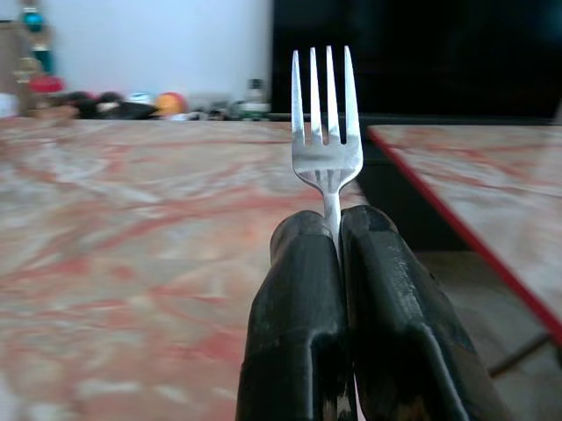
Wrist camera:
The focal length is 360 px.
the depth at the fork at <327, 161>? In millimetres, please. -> Approximately 117mm.
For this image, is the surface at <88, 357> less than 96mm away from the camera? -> No.
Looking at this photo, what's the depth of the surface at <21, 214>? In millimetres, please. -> Approximately 395mm.
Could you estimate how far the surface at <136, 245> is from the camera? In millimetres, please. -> Approximately 349mm.
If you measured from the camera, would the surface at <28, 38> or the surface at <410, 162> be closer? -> The surface at <410, 162>.
